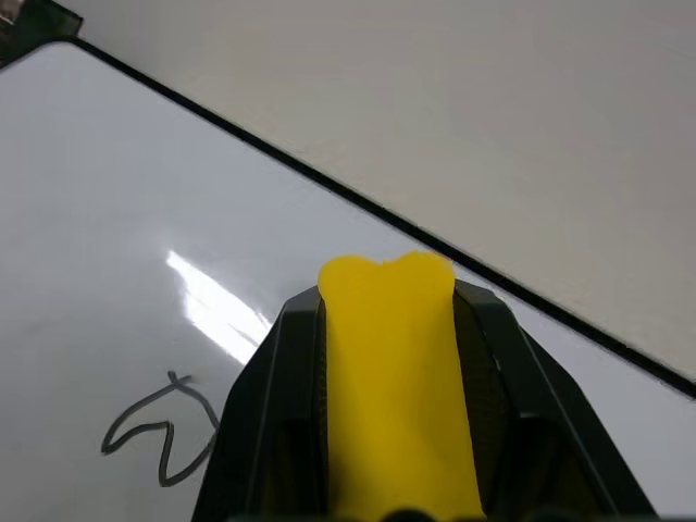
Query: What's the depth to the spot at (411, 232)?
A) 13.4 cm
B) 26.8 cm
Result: A
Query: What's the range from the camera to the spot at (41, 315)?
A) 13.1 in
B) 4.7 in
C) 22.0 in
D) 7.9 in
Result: B
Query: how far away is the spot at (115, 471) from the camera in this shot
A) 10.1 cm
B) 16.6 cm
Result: A
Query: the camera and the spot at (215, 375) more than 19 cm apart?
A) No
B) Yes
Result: A
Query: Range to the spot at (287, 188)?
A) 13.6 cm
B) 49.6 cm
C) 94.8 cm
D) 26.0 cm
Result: A
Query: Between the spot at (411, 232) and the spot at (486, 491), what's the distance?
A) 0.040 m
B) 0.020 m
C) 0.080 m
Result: C
